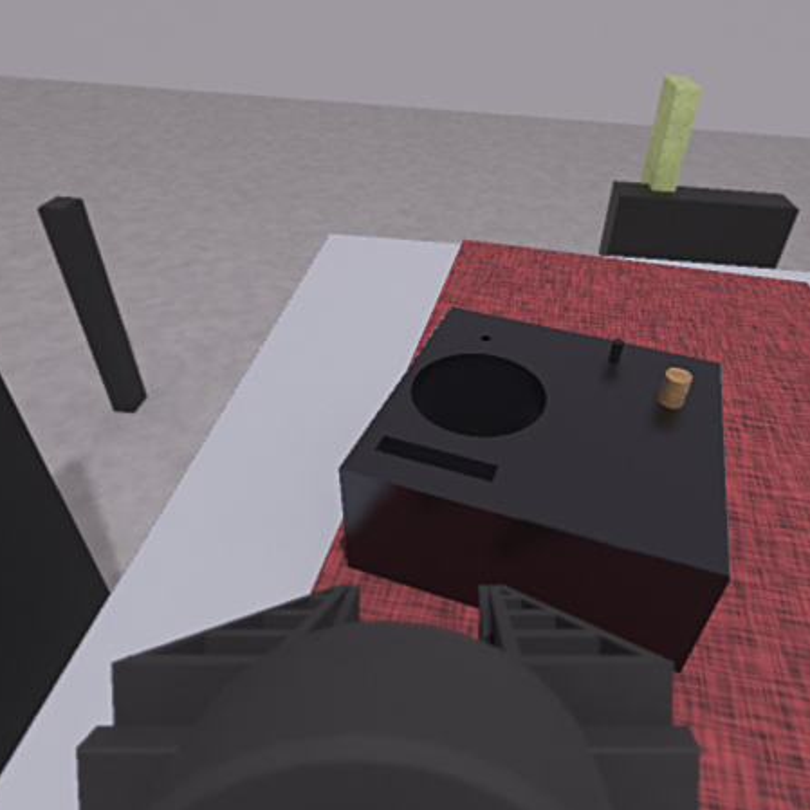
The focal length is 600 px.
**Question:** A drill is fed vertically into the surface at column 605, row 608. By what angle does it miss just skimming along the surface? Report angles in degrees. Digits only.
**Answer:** 0

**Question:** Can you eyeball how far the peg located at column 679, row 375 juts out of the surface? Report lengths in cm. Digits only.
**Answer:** 1.2

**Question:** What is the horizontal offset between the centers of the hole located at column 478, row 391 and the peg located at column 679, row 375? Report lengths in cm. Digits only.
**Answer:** 7.6

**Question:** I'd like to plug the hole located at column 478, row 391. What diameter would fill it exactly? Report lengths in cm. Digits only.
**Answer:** 5.4

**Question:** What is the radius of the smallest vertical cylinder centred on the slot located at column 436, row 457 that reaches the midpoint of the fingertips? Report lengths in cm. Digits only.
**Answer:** 6.5

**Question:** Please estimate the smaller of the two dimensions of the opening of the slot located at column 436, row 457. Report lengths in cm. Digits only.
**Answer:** 0.8

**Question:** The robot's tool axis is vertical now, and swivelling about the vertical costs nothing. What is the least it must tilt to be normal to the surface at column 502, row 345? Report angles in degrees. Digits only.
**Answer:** 0

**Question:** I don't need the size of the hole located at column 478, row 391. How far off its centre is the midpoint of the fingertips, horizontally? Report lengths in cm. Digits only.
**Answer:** 10.5

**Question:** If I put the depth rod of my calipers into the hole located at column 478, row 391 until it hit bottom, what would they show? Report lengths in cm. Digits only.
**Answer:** 3.2

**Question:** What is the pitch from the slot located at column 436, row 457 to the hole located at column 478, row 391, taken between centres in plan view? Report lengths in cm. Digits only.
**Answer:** 4.1

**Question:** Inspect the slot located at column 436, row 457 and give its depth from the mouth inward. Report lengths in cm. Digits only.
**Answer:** 0.6

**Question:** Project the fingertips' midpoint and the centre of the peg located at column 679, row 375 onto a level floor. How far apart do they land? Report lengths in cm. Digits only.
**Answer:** 14.0

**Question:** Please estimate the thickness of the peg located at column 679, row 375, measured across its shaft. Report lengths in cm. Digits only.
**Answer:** 1.0

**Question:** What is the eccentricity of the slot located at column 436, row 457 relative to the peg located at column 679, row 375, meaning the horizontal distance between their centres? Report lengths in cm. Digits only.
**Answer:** 9.9

